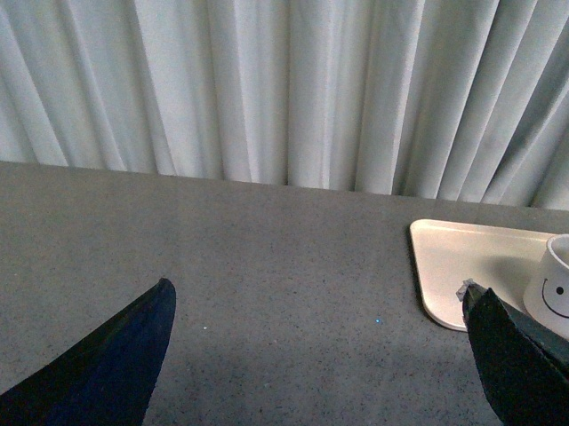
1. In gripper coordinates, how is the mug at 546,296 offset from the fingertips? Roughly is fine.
Right 0.28m, down 0.20m and forward 0.21m.
